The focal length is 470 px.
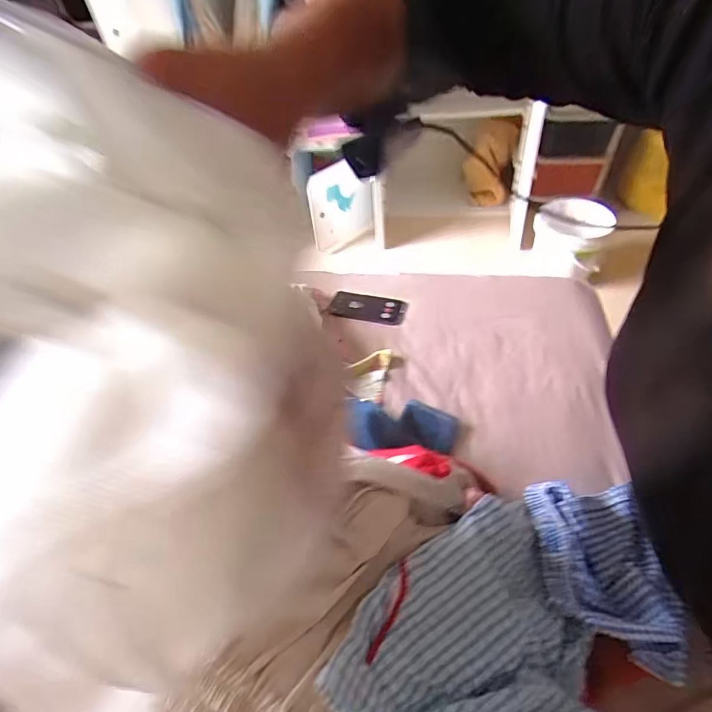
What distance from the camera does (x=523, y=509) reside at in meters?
0.611

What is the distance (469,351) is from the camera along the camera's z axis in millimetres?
897

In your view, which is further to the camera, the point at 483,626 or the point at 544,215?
the point at 544,215

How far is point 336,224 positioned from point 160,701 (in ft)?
5.500

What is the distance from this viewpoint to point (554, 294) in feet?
3.066

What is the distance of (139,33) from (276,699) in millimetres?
1512

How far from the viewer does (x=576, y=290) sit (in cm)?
93.7

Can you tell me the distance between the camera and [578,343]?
0.915 metres

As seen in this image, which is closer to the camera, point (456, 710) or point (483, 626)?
point (456, 710)

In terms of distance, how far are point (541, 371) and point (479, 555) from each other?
487 mm

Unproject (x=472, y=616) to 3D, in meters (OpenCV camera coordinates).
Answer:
(0.113, 0.253, 0.454)

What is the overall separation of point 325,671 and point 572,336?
759 mm

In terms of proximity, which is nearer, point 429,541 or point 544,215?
point 429,541

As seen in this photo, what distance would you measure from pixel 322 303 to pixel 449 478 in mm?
554

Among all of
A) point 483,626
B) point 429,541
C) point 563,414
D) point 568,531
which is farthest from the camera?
point 563,414

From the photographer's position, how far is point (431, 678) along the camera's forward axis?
0.418 metres

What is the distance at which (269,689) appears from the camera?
38.5cm

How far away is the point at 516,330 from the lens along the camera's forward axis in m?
0.919

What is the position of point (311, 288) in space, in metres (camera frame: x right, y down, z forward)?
(-0.096, -0.146, 1.006)

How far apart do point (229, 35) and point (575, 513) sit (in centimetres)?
159.6

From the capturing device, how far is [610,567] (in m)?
0.563

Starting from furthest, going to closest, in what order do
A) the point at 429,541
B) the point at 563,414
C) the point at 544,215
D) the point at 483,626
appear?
the point at 544,215
the point at 563,414
the point at 429,541
the point at 483,626

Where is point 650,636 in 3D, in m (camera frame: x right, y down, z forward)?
(0.312, 0.297, 0.494)
